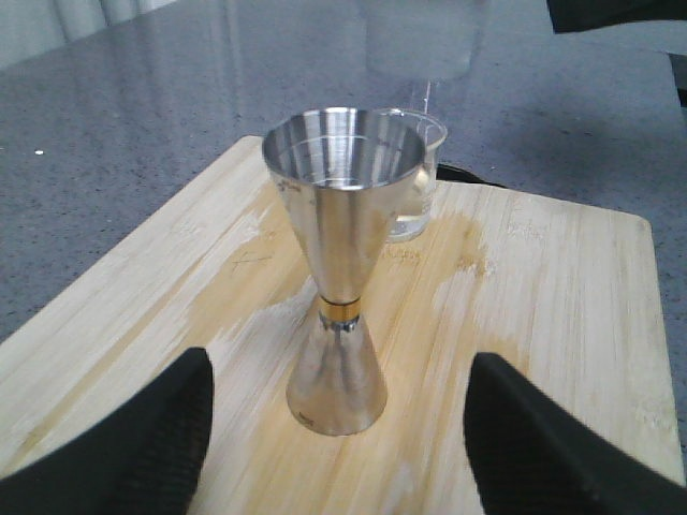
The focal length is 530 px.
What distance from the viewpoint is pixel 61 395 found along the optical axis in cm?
21.6

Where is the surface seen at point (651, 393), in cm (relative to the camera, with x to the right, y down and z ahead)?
(12.9, 6.6, 22.4)

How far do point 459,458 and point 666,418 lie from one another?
0.088 meters

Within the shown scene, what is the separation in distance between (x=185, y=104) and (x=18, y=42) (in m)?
0.222

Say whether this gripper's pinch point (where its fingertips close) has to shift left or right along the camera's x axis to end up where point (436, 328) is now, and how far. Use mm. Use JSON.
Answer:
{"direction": "right", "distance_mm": 44}

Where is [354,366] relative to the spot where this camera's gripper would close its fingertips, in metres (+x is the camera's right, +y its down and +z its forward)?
(0.004, 0.015, 0.080)

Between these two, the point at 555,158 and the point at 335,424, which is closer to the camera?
the point at 335,424

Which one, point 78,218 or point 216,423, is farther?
point 78,218

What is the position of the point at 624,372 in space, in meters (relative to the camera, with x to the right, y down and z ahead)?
(0.122, 0.060, 0.232)

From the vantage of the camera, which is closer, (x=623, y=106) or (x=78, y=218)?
(x=78, y=218)

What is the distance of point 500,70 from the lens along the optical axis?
0.562 metres

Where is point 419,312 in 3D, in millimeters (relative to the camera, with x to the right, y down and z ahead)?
(36, 37, 257)

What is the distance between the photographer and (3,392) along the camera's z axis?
216 mm

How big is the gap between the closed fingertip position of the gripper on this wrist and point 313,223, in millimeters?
48

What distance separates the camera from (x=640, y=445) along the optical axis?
0.205m

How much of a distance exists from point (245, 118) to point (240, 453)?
1.056 feet

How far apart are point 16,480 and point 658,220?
383 millimetres

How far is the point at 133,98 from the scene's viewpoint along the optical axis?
1.591 ft

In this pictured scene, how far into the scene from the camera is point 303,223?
150 mm

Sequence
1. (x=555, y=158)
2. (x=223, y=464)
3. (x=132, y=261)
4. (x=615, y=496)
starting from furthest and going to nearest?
(x=555, y=158)
(x=132, y=261)
(x=223, y=464)
(x=615, y=496)

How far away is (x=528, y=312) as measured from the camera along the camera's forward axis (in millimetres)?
259

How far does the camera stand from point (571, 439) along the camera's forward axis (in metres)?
0.080

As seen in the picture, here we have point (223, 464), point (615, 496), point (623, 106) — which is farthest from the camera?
point (623, 106)

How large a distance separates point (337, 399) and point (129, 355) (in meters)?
0.098

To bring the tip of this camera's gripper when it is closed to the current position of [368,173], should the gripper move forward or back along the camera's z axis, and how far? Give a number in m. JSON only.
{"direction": "forward", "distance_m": 0.052}

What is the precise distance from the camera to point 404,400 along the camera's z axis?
21.8 cm

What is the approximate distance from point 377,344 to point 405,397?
2.9 cm
